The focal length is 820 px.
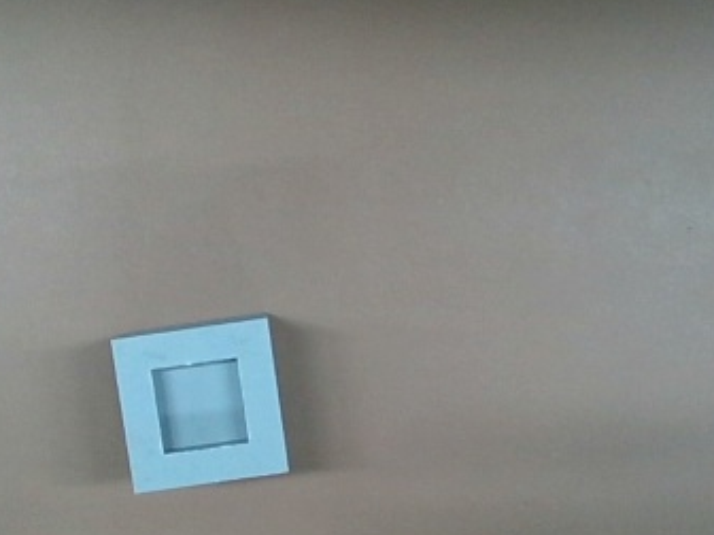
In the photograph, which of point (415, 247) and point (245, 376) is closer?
point (245, 376)

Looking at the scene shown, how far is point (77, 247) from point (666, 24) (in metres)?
0.42

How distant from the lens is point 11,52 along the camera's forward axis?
1.723ft

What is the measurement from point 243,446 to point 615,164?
0.31 m

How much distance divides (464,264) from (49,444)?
30.2 centimetres

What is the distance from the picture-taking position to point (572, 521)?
22.20 inches

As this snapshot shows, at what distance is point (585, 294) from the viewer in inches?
22.35

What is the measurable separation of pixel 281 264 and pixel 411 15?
7.28 inches

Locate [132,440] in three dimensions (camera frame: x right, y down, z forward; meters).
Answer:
(-0.128, 0.099, 0.452)

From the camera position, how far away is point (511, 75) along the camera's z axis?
56.4 cm

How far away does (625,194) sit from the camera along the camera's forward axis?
572mm

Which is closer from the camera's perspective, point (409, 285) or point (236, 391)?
point (236, 391)

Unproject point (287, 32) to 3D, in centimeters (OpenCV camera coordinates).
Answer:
(-4.6, -15.3, 54.7)

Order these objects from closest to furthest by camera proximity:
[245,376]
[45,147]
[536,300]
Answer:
[245,376]
[45,147]
[536,300]

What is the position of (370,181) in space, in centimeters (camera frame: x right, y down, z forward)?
(0.8, -5.6, 55.2)

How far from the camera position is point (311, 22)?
549 mm

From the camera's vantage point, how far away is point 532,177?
565 mm

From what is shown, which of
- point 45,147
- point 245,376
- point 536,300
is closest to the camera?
point 245,376

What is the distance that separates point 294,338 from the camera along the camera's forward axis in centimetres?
54.4

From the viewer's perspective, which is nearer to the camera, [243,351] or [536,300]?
[243,351]

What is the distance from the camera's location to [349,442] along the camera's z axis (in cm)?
54.7

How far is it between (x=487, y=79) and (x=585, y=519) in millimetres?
306

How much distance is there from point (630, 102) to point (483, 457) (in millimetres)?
258
